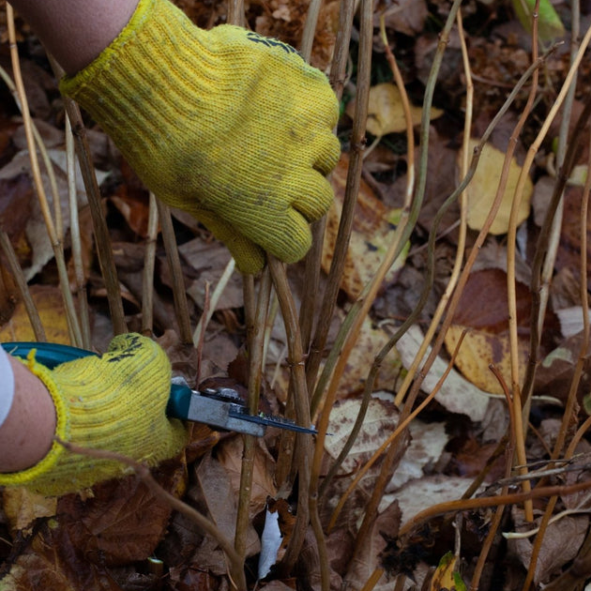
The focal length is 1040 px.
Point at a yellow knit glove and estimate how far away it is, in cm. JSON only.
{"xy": [99, 416], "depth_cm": 63.7}
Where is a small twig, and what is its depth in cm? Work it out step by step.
Pixel: (37, 179)
Edges: (6, 6), (74, 337)
Apparent span = √((74 - 6)² + (337 - 6)²) = 338 px
Actual span ≈ 25.7 cm
Depth = focal length · actual span / apparent span = 1040 · 25.7 / 338 = 79.1 cm
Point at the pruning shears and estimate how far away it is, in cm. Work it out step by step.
Pixel: (179, 398)
Edges: (6, 342), (315, 432)
Apparent span = √((315 - 6)² + (432 - 342)²) = 322 px
Actual span ≈ 20.6 cm
Depth = focal length · actual span / apparent span = 1040 · 20.6 / 322 = 66.5 cm
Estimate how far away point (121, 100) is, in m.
0.659
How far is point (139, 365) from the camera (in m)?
0.668
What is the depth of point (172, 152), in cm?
67.6
